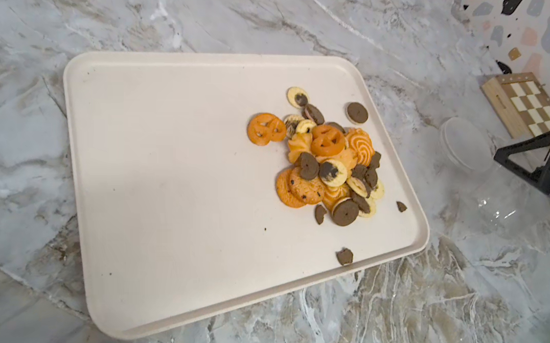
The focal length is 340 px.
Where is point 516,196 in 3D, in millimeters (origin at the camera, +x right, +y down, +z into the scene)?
(360, 36, 547)

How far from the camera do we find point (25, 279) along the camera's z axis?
25.2cm

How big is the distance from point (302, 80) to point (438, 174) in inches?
8.92

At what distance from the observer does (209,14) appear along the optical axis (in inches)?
17.62

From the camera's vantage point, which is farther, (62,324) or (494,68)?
(494,68)

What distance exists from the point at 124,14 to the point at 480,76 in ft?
1.984

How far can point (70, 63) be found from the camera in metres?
0.325

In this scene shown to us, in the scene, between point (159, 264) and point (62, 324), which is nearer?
point (62, 324)

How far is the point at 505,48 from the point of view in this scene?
2.435ft

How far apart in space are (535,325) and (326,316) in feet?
0.971

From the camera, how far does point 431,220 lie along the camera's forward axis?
0.456m

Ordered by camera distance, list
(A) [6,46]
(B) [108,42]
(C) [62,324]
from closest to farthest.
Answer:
1. (C) [62,324]
2. (A) [6,46]
3. (B) [108,42]

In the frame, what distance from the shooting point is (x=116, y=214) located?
0.971 ft

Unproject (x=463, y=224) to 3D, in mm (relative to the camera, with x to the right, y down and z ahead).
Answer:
(248, 67, 477)

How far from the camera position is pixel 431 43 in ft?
2.085

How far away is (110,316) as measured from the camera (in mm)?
263

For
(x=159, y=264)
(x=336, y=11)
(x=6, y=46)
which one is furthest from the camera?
(x=336, y=11)

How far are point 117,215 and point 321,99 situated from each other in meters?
0.288

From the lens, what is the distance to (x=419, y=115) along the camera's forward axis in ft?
1.762

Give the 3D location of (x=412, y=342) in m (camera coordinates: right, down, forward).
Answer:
(0.142, 0.168, 0.372)

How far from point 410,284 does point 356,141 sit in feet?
0.536

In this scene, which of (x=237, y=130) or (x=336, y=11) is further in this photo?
(x=336, y=11)

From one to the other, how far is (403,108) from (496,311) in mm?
273
